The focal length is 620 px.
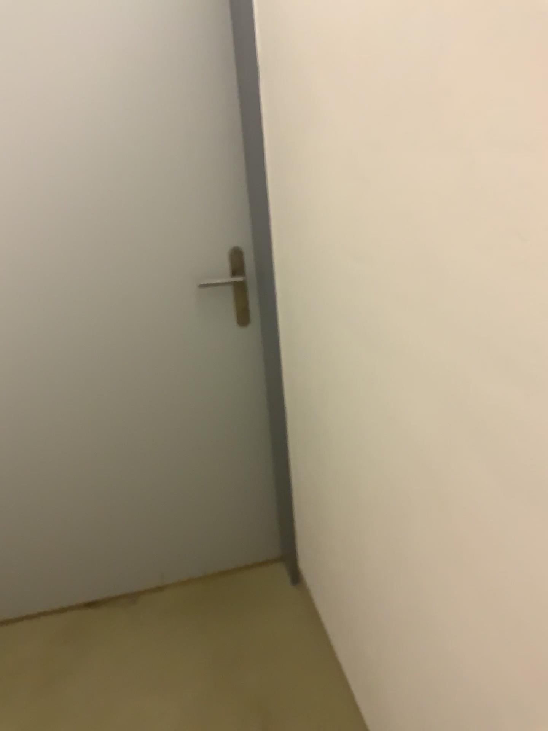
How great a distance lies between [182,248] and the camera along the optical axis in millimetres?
1677

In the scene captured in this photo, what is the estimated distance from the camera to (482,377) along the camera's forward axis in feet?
2.29

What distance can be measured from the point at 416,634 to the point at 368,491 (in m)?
0.25

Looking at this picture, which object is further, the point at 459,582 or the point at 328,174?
the point at 328,174

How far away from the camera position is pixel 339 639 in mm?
1592

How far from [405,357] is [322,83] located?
51cm

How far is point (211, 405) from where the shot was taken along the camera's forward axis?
1.87 meters

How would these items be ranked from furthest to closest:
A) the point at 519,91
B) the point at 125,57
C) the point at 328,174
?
the point at 125,57, the point at 328,174, the point at 519,91

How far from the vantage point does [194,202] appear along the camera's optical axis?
5.40 feet

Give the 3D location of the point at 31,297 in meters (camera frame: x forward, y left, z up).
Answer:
(1.63, 0.64, 0.16)

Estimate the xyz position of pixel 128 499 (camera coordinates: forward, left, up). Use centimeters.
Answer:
(191, 45, -44)

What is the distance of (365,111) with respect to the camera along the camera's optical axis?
2.98ft

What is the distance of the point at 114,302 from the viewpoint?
169cm

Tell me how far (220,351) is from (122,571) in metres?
0.80

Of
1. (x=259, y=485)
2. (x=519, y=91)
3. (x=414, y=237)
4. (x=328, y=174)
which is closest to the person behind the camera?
(x=519, y=91)

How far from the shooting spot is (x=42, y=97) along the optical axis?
4.83ft

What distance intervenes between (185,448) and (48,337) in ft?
1.73

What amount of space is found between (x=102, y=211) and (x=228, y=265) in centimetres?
36

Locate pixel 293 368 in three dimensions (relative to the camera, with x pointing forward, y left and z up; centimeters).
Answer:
(156, -5, -3)

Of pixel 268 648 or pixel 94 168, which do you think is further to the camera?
pixel 268 648

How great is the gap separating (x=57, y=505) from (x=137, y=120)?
1.13 meters

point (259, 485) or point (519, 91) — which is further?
point (259, 485)

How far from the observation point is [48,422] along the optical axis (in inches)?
69.4
